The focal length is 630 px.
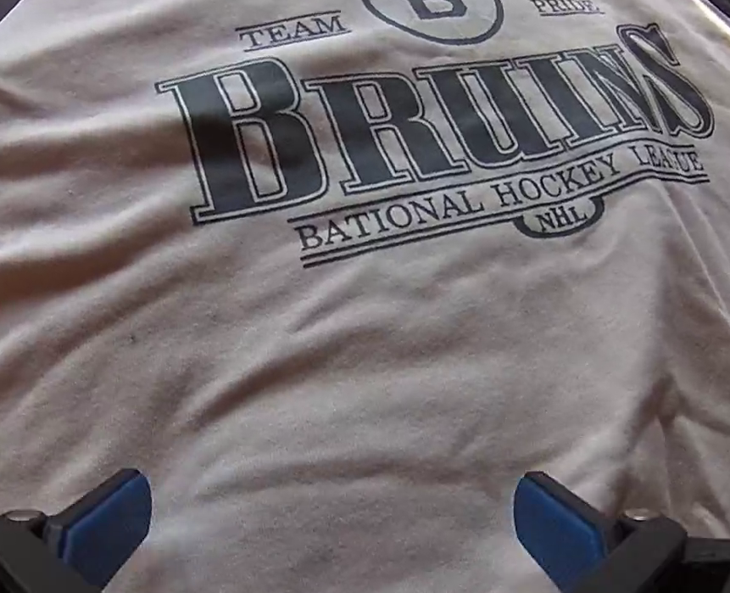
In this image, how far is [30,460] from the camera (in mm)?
151

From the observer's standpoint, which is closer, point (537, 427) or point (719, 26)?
point (537, 427)

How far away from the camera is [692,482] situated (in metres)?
0.18

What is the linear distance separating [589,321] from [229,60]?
6.01 inches

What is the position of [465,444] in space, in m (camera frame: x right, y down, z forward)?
(0.028, 0.040, 0.170)

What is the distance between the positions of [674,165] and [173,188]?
0.19 metres

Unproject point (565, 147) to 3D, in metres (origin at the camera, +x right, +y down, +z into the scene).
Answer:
(0.073, -0.055, 0.219)

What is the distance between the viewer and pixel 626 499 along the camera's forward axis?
0.542ft

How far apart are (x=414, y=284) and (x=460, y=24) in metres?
0.12

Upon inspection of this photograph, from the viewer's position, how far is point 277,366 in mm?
173

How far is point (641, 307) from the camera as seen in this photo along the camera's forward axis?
7.40 inches

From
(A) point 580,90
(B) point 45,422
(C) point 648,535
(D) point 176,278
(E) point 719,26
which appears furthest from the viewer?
(E) point 719,26

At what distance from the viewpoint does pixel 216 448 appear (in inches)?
6.35

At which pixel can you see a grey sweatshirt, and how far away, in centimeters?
[341, 310], 18.2 centimeters

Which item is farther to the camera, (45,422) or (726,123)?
(726,123)

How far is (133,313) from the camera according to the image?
0.17m

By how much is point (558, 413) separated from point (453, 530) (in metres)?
0.05

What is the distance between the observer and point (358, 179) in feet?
0.66
